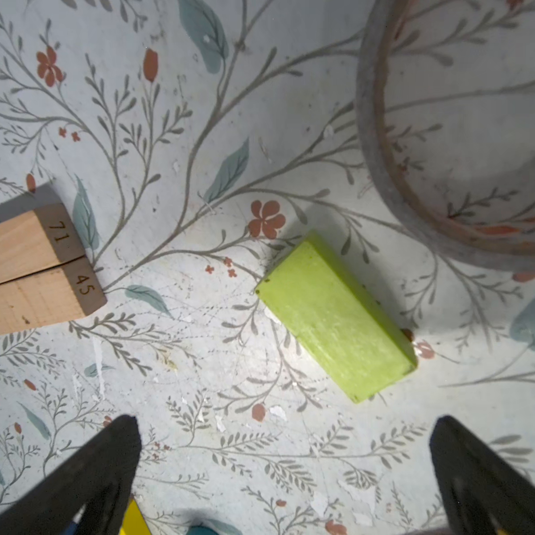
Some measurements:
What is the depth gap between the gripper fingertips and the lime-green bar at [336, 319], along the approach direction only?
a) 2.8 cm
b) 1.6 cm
a) 2.8 cm
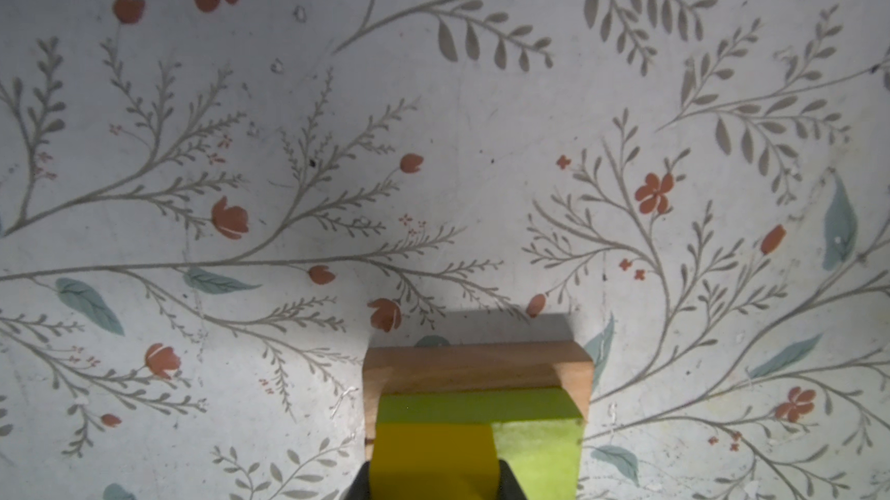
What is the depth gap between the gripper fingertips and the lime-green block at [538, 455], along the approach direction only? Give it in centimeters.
0.8 cm
